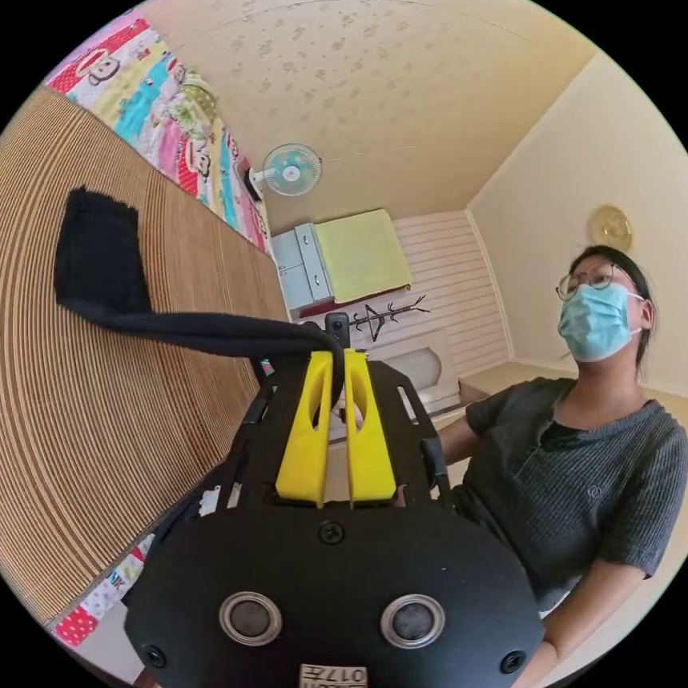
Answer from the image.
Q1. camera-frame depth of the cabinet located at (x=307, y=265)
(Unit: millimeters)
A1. 2138 millimeters

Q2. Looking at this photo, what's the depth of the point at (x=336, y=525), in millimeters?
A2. 46 millimeters

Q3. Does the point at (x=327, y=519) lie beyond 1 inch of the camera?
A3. yes

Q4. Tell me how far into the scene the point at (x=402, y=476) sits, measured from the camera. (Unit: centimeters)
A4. 6.2 centimeters

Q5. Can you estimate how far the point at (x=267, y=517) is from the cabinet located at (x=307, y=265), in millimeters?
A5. 2273 millimeters

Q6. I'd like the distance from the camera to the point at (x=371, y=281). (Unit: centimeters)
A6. 229.1 centimeters

